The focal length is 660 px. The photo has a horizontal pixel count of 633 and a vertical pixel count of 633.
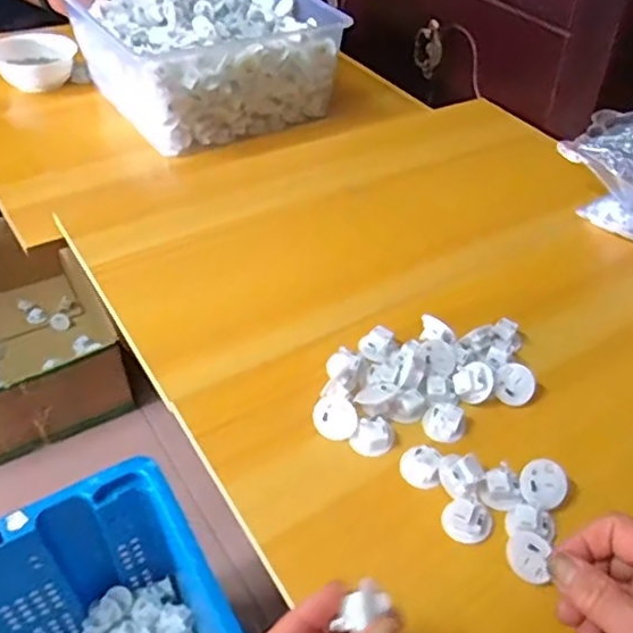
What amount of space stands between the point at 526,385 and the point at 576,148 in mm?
321

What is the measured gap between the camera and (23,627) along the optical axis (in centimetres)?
80.2

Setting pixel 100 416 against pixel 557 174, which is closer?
pixel 557 174

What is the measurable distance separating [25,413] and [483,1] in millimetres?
932

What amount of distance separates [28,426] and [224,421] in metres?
0.739

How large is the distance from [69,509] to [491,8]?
819 millimetres

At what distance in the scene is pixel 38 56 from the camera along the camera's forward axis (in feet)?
3.371

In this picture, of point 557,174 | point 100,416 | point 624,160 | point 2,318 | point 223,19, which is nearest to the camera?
point 624,160

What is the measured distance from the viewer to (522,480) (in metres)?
0.446

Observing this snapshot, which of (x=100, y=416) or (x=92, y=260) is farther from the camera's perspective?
(x=100, y=416)

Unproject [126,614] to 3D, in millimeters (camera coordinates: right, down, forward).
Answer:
(-216, 349, 828)

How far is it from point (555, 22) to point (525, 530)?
0.659 metres

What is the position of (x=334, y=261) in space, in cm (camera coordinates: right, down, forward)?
(2.1, -5.4, 63.6)

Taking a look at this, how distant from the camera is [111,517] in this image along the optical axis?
2.550ft

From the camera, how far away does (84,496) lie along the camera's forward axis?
0.741m

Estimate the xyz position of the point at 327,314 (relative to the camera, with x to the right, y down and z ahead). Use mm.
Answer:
(13, -3, 591)

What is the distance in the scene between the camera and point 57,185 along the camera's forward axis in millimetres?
798

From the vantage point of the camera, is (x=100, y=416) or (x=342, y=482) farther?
(x=100, y=416)

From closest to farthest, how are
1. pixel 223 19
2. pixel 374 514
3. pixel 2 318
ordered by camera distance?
pixel 374 514
pixel 223 19
pixel 2 318

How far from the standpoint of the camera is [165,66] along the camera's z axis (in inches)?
31.25

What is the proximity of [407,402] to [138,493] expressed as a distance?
39.4cm

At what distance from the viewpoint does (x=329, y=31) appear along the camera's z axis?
2.856ft

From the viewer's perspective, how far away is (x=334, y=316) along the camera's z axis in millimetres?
591
